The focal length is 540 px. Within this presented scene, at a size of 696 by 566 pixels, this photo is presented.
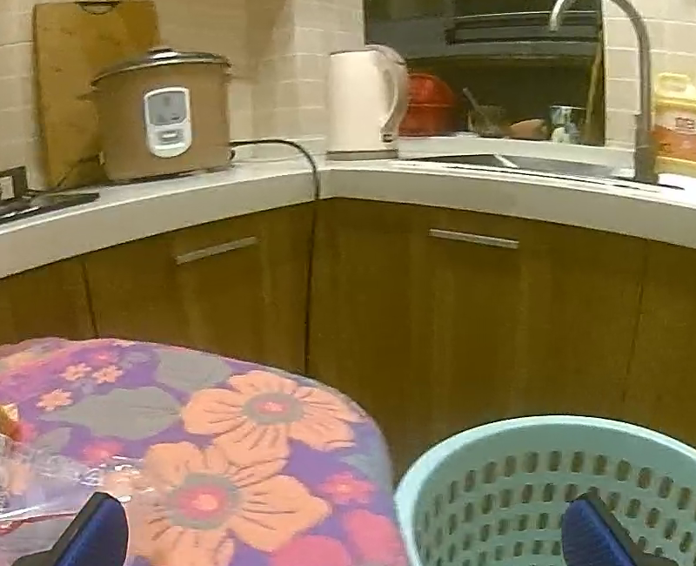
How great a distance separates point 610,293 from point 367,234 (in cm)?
40.4

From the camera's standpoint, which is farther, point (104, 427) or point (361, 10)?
point (361, 10)

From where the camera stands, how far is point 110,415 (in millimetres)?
330

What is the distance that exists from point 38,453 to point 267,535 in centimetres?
17.4

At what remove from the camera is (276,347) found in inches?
34.39

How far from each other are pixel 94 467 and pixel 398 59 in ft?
3.136

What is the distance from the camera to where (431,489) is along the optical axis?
0.350m

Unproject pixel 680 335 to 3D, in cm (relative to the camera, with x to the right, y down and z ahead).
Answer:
(42.6, 5.4, 59.1)

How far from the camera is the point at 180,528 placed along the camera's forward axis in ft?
0.753

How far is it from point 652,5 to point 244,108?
1084 millimetres

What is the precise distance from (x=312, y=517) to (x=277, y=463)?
0.050m

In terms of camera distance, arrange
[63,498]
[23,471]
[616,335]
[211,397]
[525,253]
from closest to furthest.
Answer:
[63,498] < [23,471] < [211,397] < [616,335] < [525,253]

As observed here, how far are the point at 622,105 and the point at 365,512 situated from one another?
3.764 ft

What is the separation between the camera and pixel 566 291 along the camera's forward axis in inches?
27.14

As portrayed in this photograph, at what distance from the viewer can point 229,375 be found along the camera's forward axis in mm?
377

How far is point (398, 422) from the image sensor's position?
946 millimetres

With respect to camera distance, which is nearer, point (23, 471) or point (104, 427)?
point (23, 471)

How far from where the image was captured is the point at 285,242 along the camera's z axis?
85.1cm

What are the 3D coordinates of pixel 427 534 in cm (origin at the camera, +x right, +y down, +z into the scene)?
(5.7, 17.6, 34.7)

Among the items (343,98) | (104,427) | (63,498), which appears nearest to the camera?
(63,498)

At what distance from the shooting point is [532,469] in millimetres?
406

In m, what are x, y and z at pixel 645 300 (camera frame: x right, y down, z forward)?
(0.382, 0.013, 0.617)

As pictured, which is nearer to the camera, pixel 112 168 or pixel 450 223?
pixel 450 223
